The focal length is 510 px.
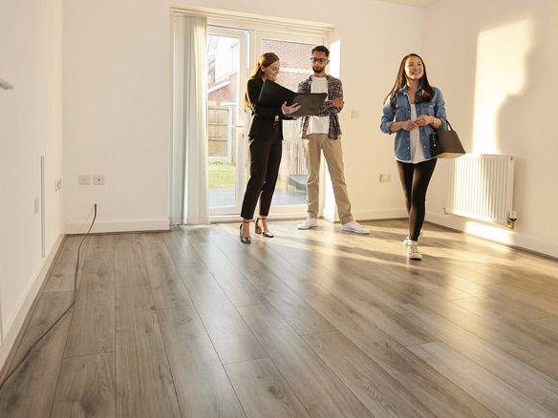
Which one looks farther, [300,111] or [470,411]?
[300,111]

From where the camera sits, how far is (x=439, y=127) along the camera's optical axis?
3.45 metres

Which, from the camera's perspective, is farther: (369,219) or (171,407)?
(369,219)

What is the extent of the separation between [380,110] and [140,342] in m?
3.98

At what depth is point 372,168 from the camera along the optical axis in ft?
17.7

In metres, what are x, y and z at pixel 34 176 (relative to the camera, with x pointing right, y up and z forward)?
(-1.29, 0.17, 2.78)

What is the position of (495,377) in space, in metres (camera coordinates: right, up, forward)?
(0.76, -0.59, 1.76)

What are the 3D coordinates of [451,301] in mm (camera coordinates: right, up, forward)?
(910, -486, 2651)

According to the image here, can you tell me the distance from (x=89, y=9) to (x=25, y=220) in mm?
2423

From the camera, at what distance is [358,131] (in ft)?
17.3

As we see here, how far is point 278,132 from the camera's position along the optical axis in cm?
405

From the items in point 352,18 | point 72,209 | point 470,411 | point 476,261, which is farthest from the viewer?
point 352,18

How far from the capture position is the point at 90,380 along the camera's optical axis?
1735 millimetres

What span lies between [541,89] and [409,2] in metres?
1.95

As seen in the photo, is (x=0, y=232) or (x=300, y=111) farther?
(x=300, y=111)

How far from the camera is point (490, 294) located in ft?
9.14

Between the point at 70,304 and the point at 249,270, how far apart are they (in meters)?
1.09

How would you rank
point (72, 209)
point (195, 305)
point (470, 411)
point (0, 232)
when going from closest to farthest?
point (470, 411) → point (0, 232) → point (195, 305) → point (72, 209)

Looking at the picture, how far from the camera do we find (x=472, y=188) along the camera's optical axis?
4497 mm

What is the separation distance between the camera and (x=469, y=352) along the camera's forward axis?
6.50 feet

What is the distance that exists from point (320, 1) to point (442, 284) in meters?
3.27

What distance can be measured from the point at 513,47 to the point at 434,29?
1276 mm

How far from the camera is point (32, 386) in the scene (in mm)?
1686
